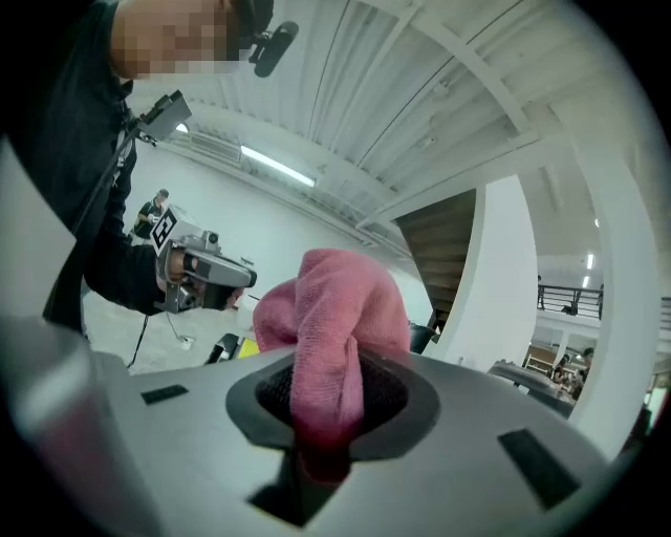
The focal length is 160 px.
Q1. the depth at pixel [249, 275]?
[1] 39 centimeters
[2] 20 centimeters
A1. 2

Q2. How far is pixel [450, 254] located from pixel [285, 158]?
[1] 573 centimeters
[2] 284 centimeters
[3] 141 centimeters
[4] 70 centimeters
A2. 2

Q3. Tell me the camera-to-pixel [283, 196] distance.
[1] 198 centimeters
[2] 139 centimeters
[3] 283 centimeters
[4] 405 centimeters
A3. 3

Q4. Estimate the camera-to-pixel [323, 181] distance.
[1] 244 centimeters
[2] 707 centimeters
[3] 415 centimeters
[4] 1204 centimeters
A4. 1

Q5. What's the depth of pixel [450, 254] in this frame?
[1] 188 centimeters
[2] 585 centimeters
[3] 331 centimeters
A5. 1

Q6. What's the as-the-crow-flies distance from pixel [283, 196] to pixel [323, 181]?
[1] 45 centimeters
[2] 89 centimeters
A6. 2

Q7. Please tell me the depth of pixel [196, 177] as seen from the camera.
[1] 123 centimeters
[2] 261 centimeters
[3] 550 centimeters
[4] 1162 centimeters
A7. 2

